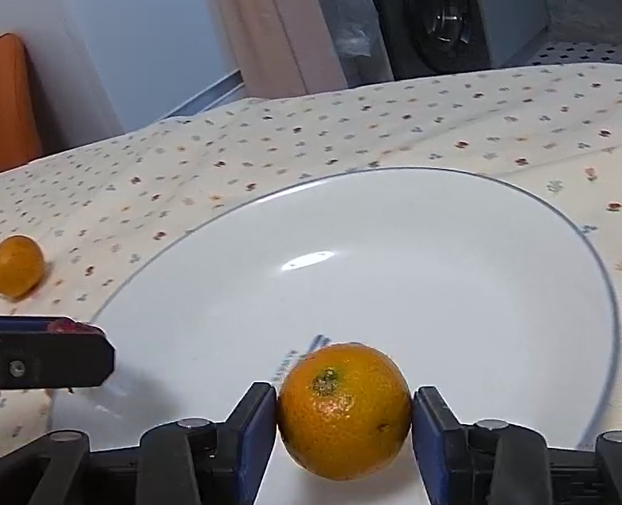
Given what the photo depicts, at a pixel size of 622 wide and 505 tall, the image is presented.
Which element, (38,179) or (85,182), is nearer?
(85,182)

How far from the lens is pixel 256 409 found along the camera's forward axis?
123mm

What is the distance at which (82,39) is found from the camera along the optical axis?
0.998 meters

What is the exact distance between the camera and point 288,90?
1307 mm

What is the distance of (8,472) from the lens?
0.256ft

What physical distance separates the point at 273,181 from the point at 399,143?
8.8 centimetres

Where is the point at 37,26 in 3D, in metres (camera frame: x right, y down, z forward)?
(-0.563, -0.458, 1.053)

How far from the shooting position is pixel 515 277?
216 millimetres

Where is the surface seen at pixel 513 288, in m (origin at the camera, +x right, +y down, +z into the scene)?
(0.077, 0.014, 0.215)

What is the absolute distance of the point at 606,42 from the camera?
2.329 metres

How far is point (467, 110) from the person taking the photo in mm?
401

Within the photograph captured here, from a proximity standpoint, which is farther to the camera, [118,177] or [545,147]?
[118,177]

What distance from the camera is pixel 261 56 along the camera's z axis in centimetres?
126.9

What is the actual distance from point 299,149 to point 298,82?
93.2 centimetres

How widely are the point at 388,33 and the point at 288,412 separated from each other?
1.636 metres

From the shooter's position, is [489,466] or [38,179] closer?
[489,466]

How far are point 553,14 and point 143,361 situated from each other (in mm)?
2742
